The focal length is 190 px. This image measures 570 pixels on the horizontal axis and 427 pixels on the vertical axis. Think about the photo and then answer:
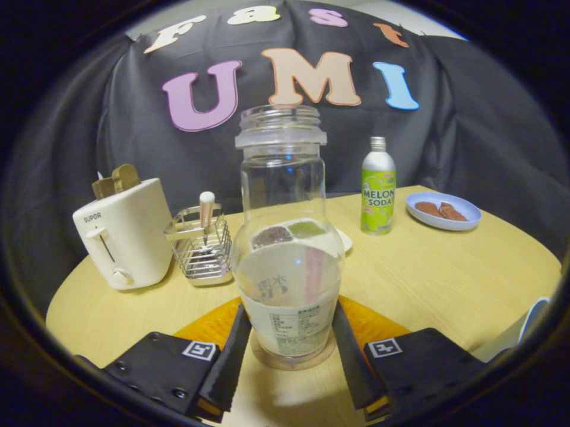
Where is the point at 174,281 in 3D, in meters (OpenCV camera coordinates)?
(-0.174, 0.118, 0.249)

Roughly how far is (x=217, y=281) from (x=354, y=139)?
2.082 feet

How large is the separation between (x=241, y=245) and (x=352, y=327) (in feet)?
0.257

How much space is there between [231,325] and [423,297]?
0.213 m

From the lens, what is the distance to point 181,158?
21.52 inches

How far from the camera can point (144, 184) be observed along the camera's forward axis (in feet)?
0.848

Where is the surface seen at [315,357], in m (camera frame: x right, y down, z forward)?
(0.023, 0.136, 0.116)

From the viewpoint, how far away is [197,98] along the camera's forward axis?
0.477m

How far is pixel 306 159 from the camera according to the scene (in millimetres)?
79

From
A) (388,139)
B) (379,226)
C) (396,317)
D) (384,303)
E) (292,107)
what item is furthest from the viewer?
(388,139)

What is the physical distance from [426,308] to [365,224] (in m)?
0.202

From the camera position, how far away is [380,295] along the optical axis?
0.622 feet

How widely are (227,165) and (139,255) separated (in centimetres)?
44.0

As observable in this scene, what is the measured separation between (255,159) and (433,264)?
0.292m

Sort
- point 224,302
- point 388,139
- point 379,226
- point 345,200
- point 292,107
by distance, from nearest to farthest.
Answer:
point 292,107 → point 224,302 → point 379,226 → point 345,200 → point 388,139

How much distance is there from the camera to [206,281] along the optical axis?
9.32 inches

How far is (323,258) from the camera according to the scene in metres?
0.084

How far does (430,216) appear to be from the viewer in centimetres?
30.0

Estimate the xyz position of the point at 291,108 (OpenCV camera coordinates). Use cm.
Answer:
(0.2, -5.3, 7.3)

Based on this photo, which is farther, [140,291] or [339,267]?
[140,291]

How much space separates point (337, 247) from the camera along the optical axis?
9.1 centimetres

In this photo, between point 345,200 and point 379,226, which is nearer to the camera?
point 379,226

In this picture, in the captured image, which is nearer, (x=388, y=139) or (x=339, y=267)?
(x=339, y=267)
